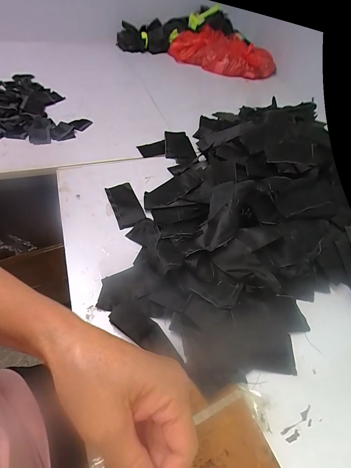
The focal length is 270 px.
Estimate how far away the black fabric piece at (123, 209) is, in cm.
52.6
